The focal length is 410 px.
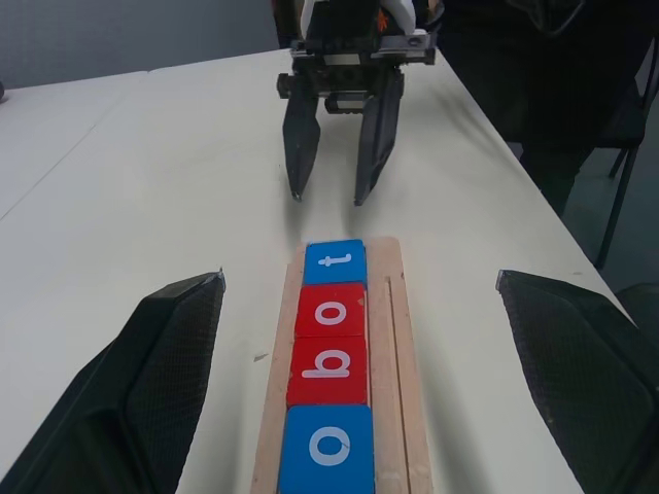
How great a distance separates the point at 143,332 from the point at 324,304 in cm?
10.0

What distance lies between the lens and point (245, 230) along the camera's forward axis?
24.9cm

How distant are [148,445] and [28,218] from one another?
1.045ft

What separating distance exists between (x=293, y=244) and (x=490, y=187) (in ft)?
0.417

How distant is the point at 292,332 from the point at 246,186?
159 mm

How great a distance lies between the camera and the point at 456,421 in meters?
0.147

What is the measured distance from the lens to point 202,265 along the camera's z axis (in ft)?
0.760

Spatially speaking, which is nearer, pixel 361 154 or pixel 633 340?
pixel 633 340

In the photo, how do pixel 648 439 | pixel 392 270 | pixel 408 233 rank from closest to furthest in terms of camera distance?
pixel 648 439 → pixel 392 270 → pixel 408 233

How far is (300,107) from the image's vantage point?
0.737 feet

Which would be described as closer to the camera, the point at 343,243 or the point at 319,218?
the point at 343,243

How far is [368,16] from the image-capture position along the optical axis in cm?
21.3

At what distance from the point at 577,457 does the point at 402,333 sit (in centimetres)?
7.9

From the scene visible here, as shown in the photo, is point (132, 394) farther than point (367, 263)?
No

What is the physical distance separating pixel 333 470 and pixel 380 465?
0.014 metres

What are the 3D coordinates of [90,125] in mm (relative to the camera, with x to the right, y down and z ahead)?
(-263, -140, 440)

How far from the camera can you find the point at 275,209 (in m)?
0.262

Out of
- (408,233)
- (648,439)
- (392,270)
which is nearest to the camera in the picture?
(648,439)

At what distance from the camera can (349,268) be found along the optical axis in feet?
0.584

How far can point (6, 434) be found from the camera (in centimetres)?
17.1

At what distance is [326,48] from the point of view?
215 millimetres

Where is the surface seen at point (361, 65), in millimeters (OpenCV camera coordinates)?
(18, -101, 216)

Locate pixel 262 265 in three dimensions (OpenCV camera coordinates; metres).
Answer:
(-0.037, 0.008, 0.224)
